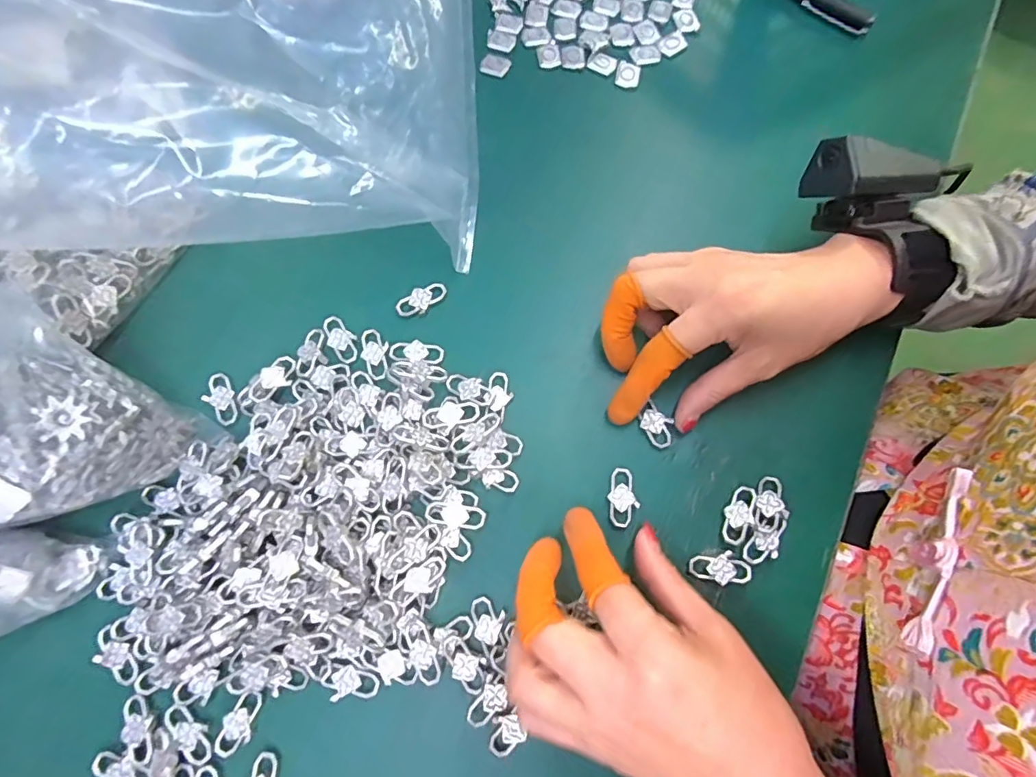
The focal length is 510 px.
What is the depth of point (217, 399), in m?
0.298
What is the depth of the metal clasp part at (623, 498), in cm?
28.3
